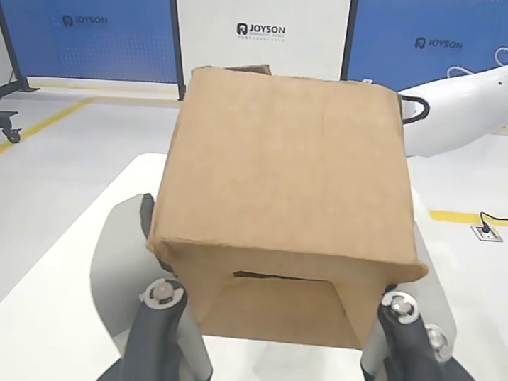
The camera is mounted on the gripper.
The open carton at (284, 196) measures 7.7 centimetres across.
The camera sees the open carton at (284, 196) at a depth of 10.3 centimetres.
